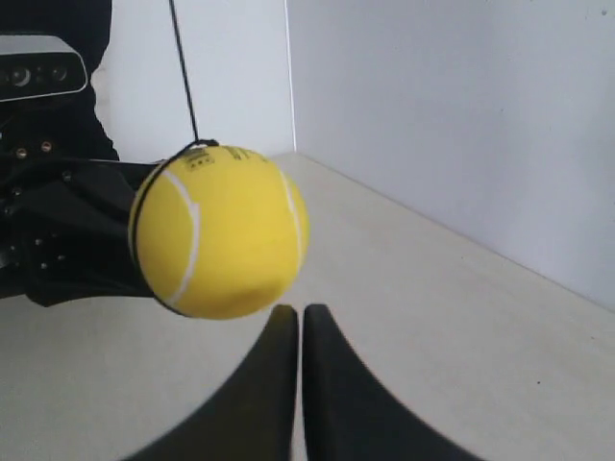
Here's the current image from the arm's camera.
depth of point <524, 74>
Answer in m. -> About 0.475 metres.
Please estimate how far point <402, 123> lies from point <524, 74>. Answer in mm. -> About 203 millimetres.
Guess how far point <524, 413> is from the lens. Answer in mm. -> About 360 millimetres.
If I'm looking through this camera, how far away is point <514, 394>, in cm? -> About 37.8 centimetres.
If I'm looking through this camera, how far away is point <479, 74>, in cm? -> About 52.2 centimetres.
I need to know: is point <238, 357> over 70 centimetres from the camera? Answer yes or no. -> No.
